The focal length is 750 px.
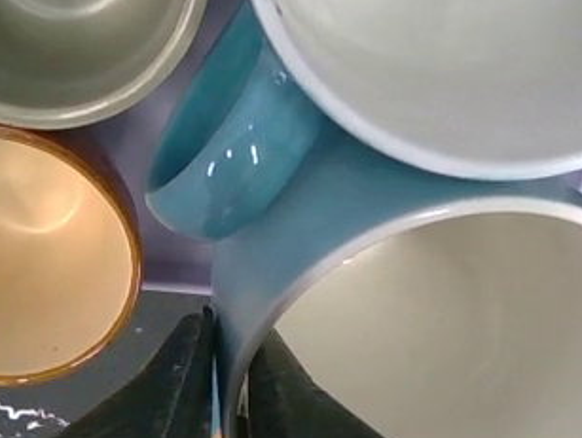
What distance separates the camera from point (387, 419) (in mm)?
174

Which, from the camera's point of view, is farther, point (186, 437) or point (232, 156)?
point (232, 156)

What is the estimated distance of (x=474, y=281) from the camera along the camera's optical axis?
17.6 cm

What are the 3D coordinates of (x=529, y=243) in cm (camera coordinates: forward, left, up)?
(15.8, -4.9, -0.5)

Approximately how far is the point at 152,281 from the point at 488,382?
0.325 ft

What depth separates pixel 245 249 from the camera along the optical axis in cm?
13.7

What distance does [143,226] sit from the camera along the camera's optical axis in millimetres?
217

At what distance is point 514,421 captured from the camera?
0.534ft

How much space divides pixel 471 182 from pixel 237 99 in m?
0.041

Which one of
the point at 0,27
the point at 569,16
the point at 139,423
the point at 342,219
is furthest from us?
the point at 0,27

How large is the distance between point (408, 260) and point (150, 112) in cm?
8.0

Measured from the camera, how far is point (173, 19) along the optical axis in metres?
0.146

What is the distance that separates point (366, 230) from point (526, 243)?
6.0 cm

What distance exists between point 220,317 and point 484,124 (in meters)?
0.056

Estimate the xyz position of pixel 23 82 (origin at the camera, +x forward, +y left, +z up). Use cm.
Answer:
(15.4, 5.6, 2.9)

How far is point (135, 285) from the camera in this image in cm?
16.6

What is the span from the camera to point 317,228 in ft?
0.396

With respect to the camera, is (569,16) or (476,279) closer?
(569,16)

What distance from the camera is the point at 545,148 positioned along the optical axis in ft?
0.374

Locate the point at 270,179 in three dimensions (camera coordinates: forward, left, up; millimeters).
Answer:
(126, 4, 7)

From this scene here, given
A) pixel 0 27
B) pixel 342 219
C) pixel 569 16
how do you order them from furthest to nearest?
1. pixel 0 27
2. pixel 569 16
3. pixel 342 219

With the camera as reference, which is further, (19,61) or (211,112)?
(19,61)

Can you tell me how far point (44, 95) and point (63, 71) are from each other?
12 millimetres
